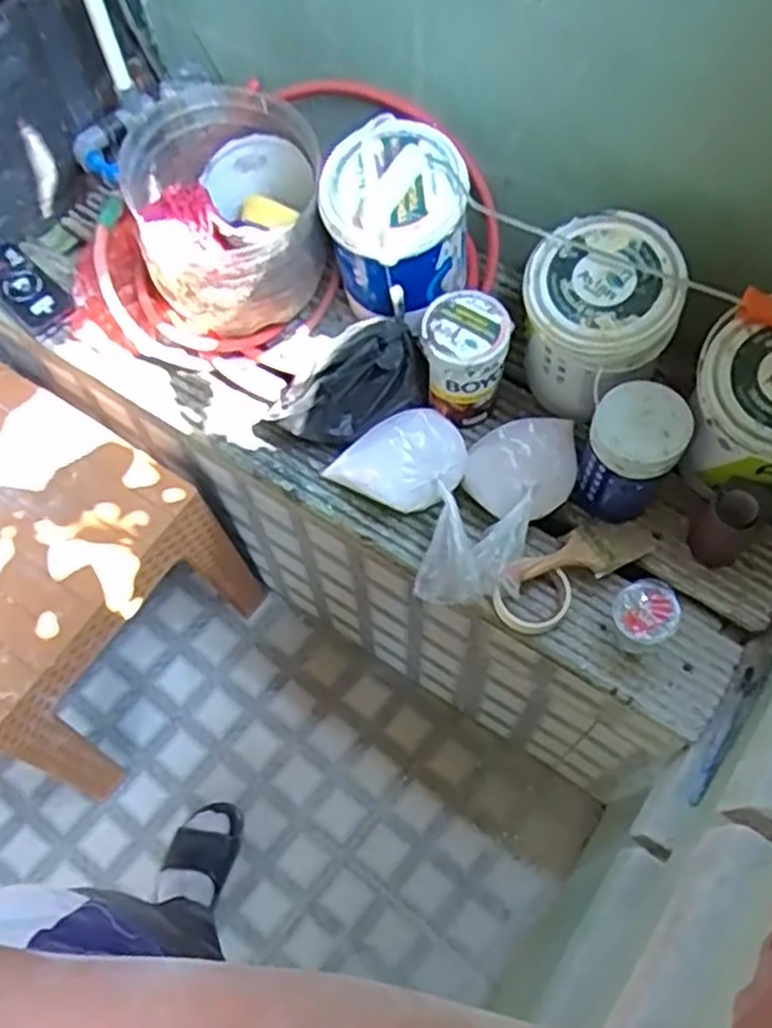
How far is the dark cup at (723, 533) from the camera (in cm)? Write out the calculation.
Edges: (753, 494), (695, 560)
Physical size ≈ 10.8 cm
Apparent size = √((753 − 695)² + (560 − 494)²) = 88 px
Focal length ≈ 800 px
Distance from the camera = focal length × physical size ÷ apparent size = 800 × 10.8 ÷ 88 = 98.2 cm
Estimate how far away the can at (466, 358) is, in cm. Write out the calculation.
Edges: (466, 290), (466, 427)
Physical size ≈ 17.9 cm
Apparent size = 427 − 290 = 137 px
Distance from the camera = focal length × physical size ÷ apparent size = 800 × 17.9 ÷ 137 = 104.5 cm
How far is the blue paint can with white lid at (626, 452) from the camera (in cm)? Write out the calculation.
Edges: (662, 384), (599, 519)
Physical size ≈ 18.3 cm
Apparent size = √((662 − 599)² + (519 − 384)²) = 149 px
Distance from the camera = focal length × physical size ÷ apparent size = 800 × 18.3 ÷ 149 = 98.3 cm
